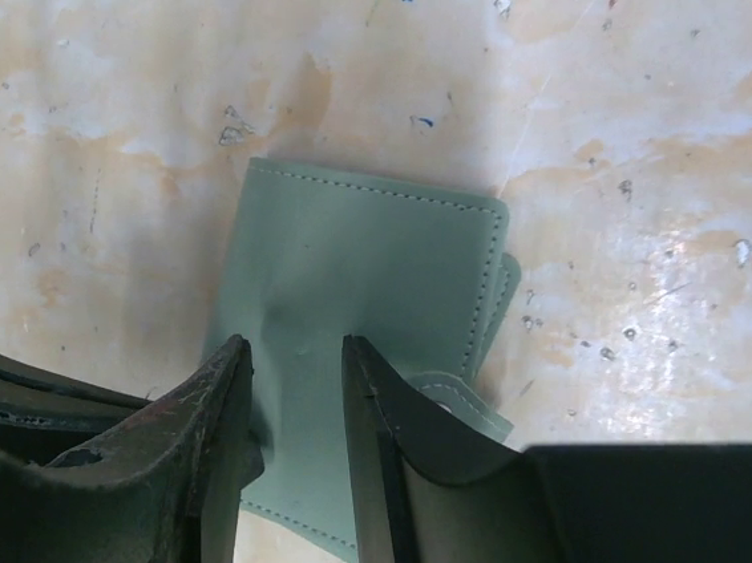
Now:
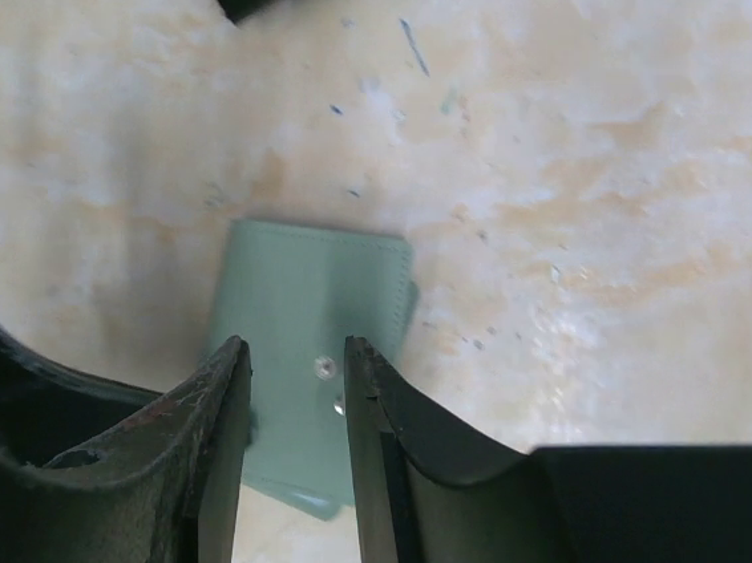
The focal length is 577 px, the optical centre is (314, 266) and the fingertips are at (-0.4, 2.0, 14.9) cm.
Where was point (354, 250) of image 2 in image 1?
[416, 208]
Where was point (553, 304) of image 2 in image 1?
[736, 297]
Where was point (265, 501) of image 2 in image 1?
[290, 537]
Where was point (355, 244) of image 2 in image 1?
[419, 200]
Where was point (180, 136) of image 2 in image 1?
[187, 42]
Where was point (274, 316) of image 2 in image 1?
[297, 296]
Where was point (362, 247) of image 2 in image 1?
[428, 204]
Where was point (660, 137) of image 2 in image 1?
out of view
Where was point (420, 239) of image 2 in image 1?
[524, 193]
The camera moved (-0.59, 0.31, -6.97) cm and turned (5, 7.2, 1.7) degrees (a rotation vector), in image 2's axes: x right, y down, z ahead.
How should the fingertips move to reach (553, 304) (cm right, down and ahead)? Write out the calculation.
Same point in image 1: (736, 297)
Lens distortion: small
Corrected for the turn = (736, 297) rotated by (-5, -7.2, -1.7) degrees = (637, 333)
Disparity in x = 637 - 553 = 84 px
Pixels from centre = 637 - 314 = 323 px
Depth = (focal length · move right - pixels from centre · move ahead) / disparity = (577 · (-0.59) - 323 · (-6.97)) / 84 = (-340.43 - (-2251.31)) / 84 = 1910.88 / 84 = 22.7 cm
Right of the camera = (x - centre x) · depth / focal length = (553 - 314) · 22.7 / 577 = 9.4 cm
Down from the camera = (y - centre y) · depth / focal length = (304 - 266) · 22.7 / 577 = 1.5 cm
Offset = (right, down, depth) - fingertips = (9.4, 1.5, 22.7) - (-0.4, 2.0, 14.9) = (9.8, -0.5, 7.8) cm
Between the fingers? no
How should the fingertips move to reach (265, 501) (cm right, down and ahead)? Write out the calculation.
Same point in image 1: (290, 537)
Lens distortion: small
Corrected for the turn = (290, 537) rotated by (-5, -7.2, -1.7) degrees = (223, 607)
Disparity in y = 607 - 501 = 106 px
Pixels from centre = 607 - 266 = 341 px
Depth = (focal length · move down - pixels from centre · move ahead) / disparity = (577 · 0.31 - 341 · (-6.97)) / 106 = (178.87 - (-2376.77)) / 106 = 2555.64 / 106 = 24.1 cm
Right of the camera = (x - centre x) · depth / focal length = (265 - 314) · 24.1 / 577 = -2.0 cm
Down from the camera = (y - centre y) · depth / focal length = (501 - 266) · 24.1 / 577 = 9.8 cm
Offset = (right, down, depth) - fingertips = (-2.0, 9.8, 24.1) - (-0.4, 2.0, 14.9) = (-1.6, 7.8, 9.2) cm
Between the fingers? no
